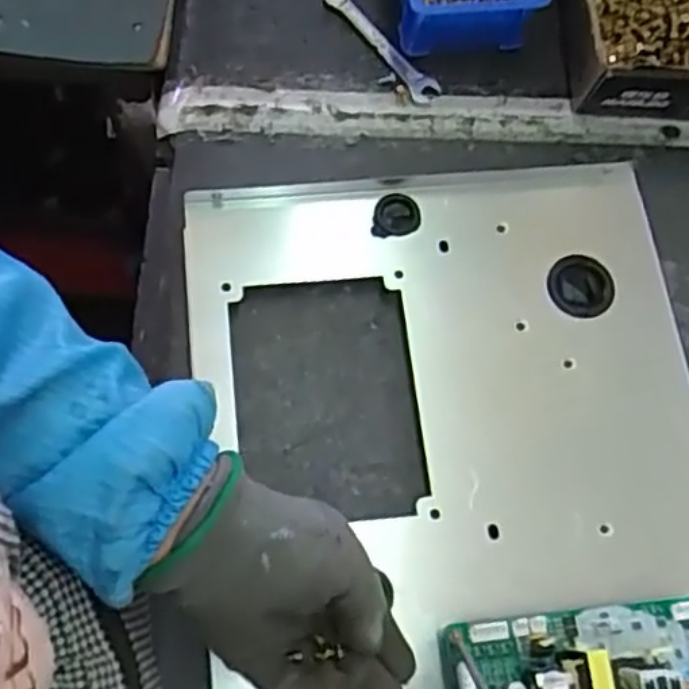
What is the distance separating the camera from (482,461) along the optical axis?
0.501 m

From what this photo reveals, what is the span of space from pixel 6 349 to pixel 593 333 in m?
0.362

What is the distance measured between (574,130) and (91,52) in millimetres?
356

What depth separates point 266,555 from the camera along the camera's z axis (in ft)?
1.205

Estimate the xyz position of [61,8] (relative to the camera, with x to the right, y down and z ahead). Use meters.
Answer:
(-0.209, -0.248, 0.579)

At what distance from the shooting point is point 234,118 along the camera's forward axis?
568mm

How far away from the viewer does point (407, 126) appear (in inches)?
22.97

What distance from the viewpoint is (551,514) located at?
1.619 feet

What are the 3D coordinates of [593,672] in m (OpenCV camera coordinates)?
(0.122, 0.161, 0.417)

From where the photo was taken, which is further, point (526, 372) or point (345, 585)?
point (526, 372)

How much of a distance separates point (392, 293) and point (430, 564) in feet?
0.550

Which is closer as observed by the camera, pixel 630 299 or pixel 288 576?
pixel 288 576

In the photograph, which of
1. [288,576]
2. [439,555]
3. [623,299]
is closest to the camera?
[288,576]

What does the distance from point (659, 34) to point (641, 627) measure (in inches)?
16.31

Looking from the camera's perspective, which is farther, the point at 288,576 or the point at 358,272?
the point at 358,272

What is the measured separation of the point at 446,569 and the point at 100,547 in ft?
0.726

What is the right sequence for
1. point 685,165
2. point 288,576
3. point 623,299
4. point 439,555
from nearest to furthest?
point 288,576 < point 439,555 < point 623,299 < point 685,165

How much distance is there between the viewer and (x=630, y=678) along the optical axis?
0.426 m

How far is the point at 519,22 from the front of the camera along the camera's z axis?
1.931 ft

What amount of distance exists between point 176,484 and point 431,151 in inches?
12.97

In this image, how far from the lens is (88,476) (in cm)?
32.6

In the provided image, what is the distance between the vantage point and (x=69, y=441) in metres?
0.338

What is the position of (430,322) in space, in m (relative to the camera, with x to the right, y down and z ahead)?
(0.055, -0.015, 0.527)
